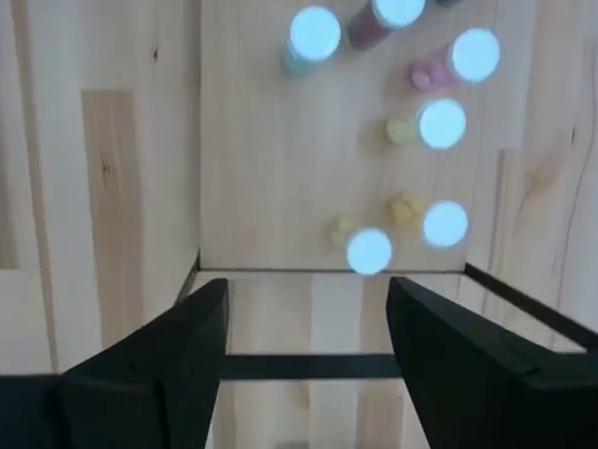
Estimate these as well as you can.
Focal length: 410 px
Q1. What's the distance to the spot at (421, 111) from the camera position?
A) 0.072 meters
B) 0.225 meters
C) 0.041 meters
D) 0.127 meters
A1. B

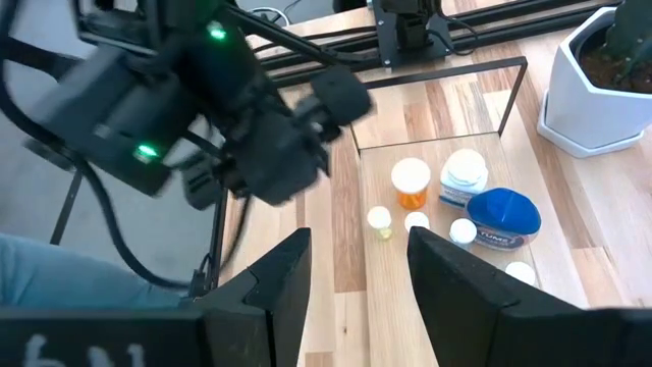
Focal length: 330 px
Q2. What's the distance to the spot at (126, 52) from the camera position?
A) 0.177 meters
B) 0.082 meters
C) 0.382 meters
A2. A

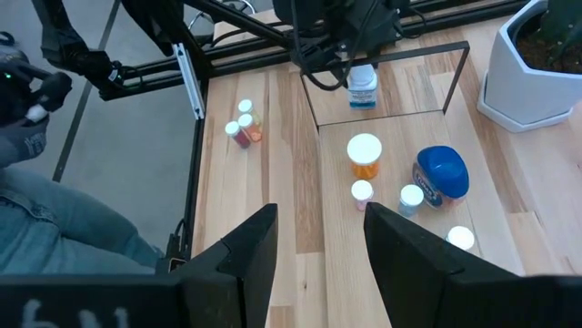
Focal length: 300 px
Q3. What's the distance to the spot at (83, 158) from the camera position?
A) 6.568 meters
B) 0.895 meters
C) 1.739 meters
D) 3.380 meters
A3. C

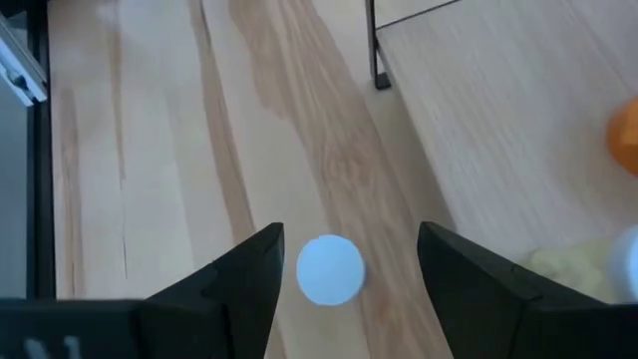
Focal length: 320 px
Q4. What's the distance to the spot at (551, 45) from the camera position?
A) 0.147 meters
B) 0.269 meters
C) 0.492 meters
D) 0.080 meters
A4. A

